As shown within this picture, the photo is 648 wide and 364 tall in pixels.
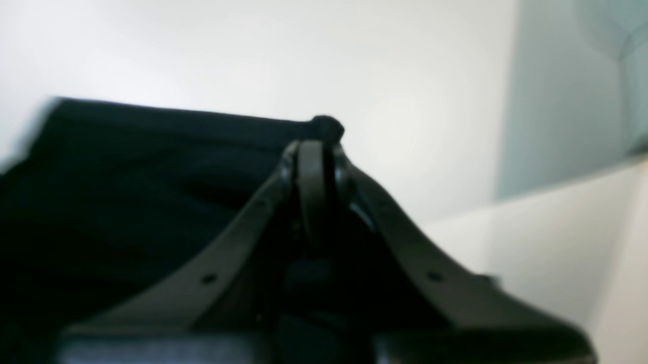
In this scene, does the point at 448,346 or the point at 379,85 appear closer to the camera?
the point at 448,346

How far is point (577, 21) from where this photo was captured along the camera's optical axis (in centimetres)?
25.9

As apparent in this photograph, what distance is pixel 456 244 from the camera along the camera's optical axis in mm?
202

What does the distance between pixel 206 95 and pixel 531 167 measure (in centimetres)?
25.8

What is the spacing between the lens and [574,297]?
0.211 meters

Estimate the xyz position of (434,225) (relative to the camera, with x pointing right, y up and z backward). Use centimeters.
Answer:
(7.9, -3.1, -20.1)

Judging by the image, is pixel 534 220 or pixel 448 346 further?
pixel 534 220

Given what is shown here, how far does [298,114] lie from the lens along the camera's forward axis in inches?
7.80

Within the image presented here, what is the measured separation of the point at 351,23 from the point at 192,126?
0.466 ft

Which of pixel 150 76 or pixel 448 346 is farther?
pixel 150 76

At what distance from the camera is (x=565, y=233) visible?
22.1 centimetres

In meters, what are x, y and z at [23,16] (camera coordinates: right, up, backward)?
(-0.210, 0.115, -0.187)

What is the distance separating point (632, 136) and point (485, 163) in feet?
0.485

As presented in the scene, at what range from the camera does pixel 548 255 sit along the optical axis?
214 mm

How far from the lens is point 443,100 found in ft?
0.722

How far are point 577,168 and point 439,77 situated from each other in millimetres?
144

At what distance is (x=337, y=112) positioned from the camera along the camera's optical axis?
203 millimetres

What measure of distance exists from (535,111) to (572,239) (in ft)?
0.359

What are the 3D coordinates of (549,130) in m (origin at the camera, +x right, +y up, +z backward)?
(0.191, 0.044, -0.235)

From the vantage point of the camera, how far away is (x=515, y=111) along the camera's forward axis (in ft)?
0.759

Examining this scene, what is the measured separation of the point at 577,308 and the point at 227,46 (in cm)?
32.7
